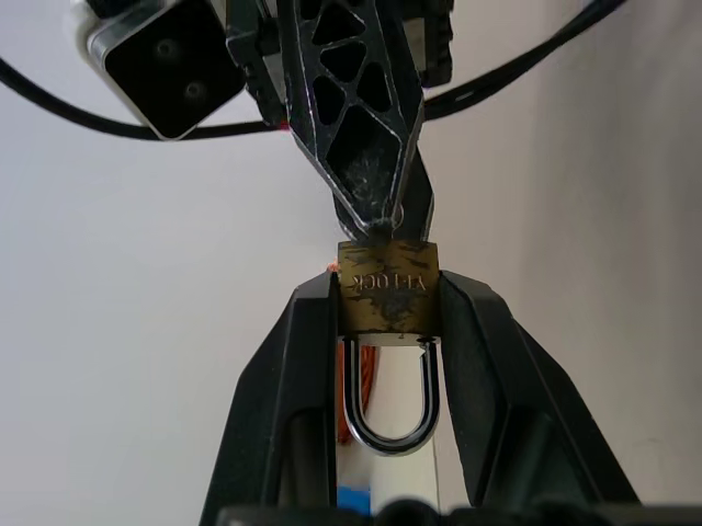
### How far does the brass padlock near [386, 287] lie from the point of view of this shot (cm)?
9.0 centimeters

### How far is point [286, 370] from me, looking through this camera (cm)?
6.4 centimeters

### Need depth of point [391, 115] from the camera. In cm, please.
8.6 centimeters

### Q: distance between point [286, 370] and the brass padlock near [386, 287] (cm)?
3.3 centimeters

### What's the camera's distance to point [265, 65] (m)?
0.125 meters

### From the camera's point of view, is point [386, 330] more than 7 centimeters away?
Yes

